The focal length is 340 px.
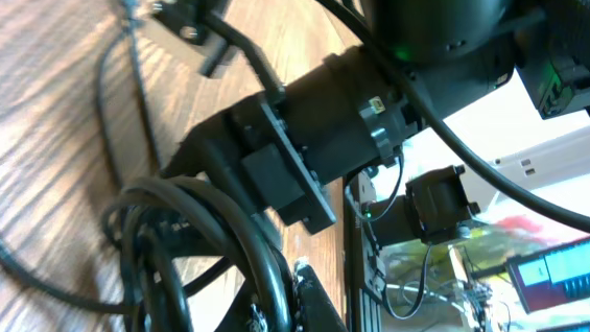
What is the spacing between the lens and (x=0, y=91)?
161mm

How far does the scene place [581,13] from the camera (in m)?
0.13

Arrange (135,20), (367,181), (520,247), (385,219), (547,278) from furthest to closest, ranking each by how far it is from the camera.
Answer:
(520,247)
(547,278)
(367,181)
(385,219)
(135,20)

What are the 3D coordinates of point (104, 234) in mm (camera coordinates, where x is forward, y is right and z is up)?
(183, -104, -37)

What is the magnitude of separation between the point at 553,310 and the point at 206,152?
6.903ft

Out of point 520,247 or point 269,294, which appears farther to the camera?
point 520,247

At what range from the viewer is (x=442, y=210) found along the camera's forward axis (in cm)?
39.6

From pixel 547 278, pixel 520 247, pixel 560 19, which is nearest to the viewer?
pixel 560 19

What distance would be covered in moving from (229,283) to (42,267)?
5.01 inches

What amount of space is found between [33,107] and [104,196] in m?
0.06

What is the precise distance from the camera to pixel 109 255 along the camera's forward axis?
0.18 m

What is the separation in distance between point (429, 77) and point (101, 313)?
0.629 feet

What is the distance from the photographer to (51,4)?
0.650 ft

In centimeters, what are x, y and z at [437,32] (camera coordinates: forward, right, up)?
(12.5, 5.3, 4.9)

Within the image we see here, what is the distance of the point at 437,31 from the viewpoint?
0.12 m

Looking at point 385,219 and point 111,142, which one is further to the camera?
point 385,219

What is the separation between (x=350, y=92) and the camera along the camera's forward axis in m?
0.15

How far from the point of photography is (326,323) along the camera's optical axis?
62mm

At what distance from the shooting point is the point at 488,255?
1.60m

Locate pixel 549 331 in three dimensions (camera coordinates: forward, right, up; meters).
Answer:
(1.753, 1.302, -0.846)

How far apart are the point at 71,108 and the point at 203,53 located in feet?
0.30

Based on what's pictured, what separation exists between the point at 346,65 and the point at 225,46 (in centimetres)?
5.8

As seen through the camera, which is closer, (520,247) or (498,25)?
(498,25)
